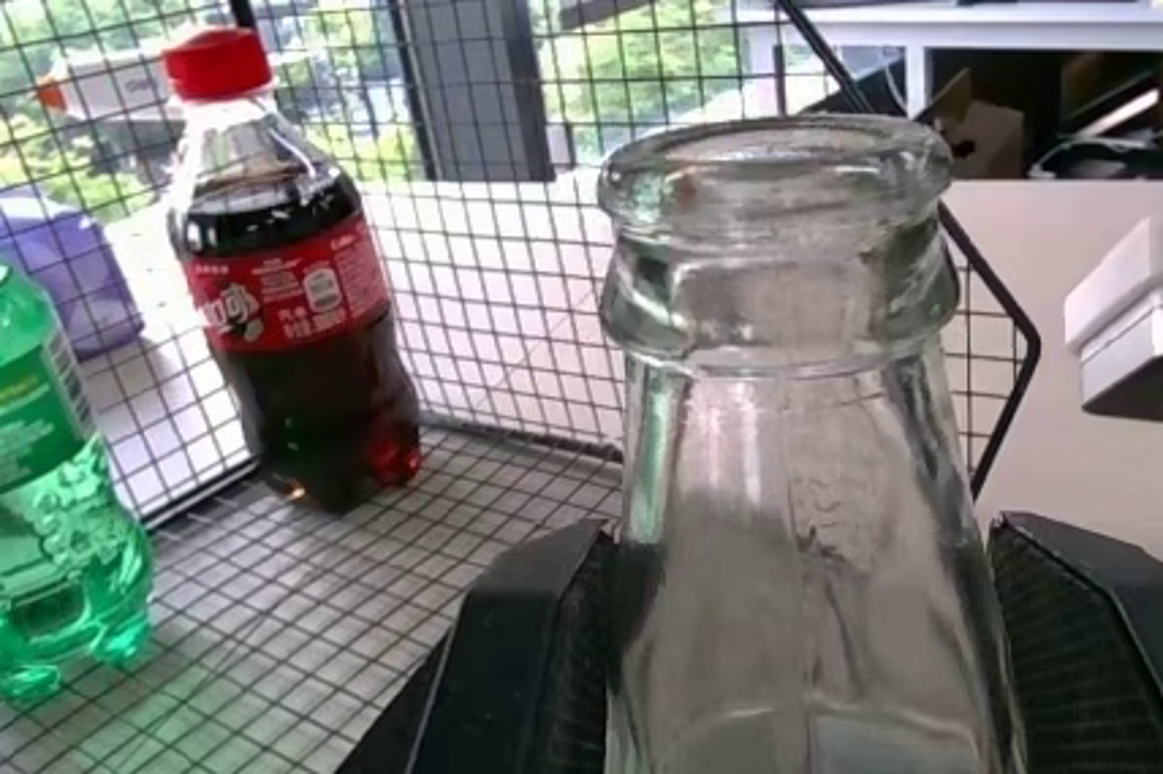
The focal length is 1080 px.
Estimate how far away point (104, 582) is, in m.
0.30
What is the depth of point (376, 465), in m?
0.37
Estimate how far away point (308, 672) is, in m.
0.31
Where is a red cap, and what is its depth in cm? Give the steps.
Location: (216, 63)
Endpoints: (170, 74), (262, 51)
Apparent span = √((262 - 170)² + (74 - 51)²) = 95 px
Actual span ≈ 2.8 cm
Depth = focal length · actual span / apparent span = 1080 · 2.8 / 95 = 31.8 cm
